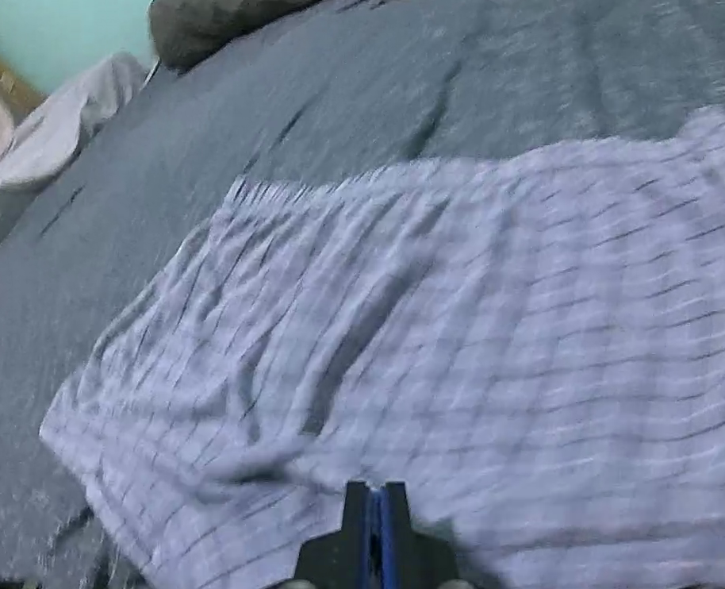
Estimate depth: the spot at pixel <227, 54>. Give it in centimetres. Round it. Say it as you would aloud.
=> eighty-seven centimetres
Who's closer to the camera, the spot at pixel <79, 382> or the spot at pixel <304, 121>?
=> the spot at pixel <79, 382>
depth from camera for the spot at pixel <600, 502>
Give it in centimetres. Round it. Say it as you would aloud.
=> twelve centimetres
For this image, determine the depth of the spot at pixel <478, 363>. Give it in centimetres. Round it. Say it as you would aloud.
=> seventeen centimetres
